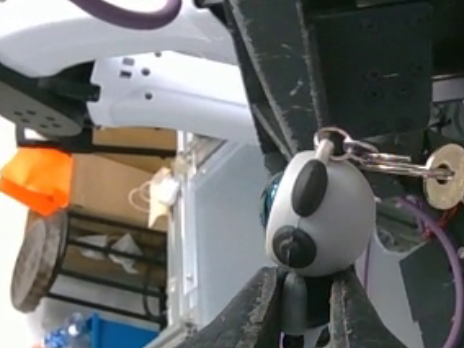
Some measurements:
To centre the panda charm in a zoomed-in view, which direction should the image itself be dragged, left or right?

Left

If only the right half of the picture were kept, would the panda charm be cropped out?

No

